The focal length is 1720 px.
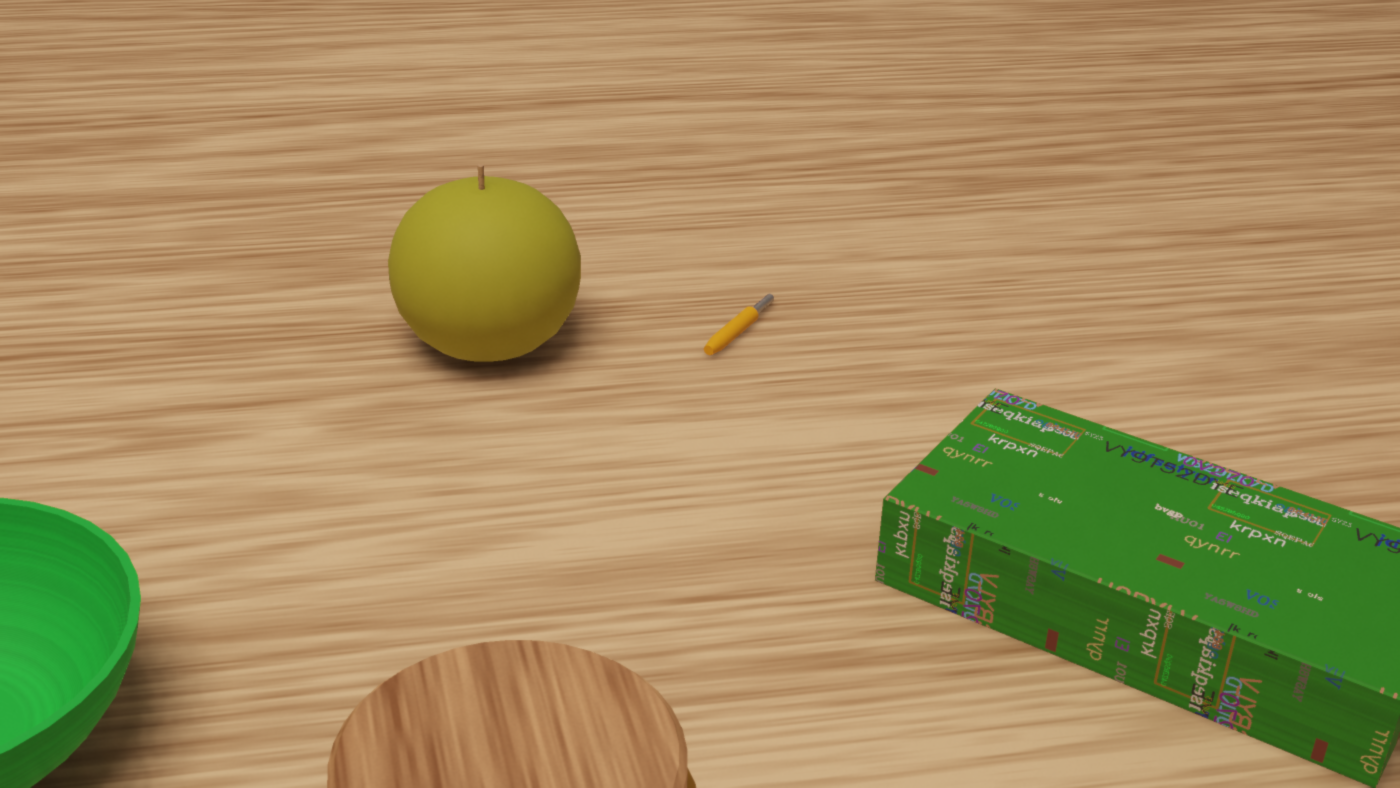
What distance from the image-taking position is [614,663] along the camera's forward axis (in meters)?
0.41

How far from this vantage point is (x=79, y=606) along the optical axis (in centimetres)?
54.6

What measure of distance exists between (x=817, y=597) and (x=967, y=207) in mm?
323

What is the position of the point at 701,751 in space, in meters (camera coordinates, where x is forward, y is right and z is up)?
(0.531, 0.000, -0.110)

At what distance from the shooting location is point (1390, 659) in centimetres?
51.9

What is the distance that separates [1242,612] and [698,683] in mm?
173

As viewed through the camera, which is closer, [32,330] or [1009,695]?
[1009,695]

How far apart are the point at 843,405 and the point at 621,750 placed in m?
0.33

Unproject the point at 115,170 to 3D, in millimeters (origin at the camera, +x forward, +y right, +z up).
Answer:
(869, -295, 113)

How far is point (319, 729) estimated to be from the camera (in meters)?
0.53

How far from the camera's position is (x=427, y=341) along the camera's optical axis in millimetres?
703

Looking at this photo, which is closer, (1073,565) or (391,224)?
(1073,565)

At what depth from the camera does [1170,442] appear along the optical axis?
0.68m

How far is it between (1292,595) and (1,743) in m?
0.40

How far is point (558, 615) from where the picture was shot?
1.915 feet

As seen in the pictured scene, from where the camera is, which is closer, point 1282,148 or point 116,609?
point 116,609

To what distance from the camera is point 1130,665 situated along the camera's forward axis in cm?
55.6
